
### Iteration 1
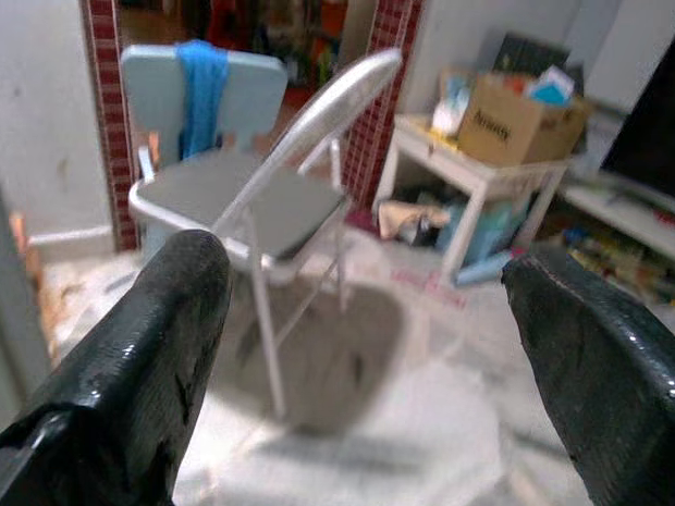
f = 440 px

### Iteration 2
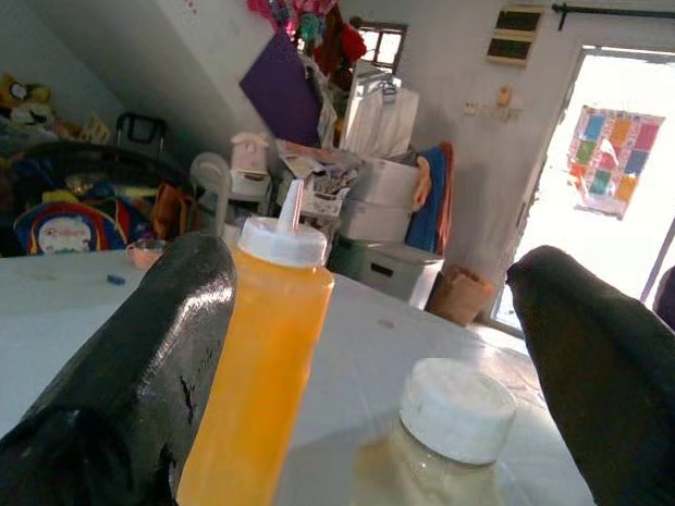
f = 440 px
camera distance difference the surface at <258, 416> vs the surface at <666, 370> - 13.2 centimeters
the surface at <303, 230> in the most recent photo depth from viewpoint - 19.9 centimeters
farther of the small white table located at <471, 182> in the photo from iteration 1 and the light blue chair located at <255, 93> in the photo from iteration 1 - The small white table
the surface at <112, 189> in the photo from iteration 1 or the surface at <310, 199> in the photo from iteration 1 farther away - The surface at <112, 189> in the photo from iteration 1
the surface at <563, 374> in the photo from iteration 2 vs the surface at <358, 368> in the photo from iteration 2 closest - The surface at <563, 374> in the photo from iteration 2
